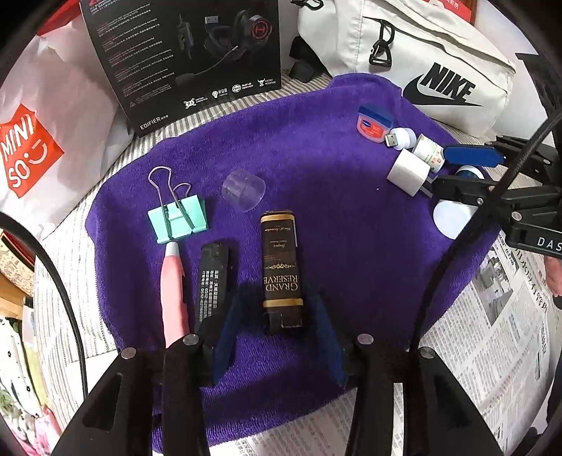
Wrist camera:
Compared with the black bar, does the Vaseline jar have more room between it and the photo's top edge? No
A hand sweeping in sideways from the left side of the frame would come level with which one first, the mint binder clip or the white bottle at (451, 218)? The mint binder clip
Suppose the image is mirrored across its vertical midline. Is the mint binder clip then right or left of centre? Right
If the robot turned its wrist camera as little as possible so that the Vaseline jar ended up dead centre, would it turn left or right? Right
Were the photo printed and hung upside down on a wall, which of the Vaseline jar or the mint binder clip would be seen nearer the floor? The Vaseline jar
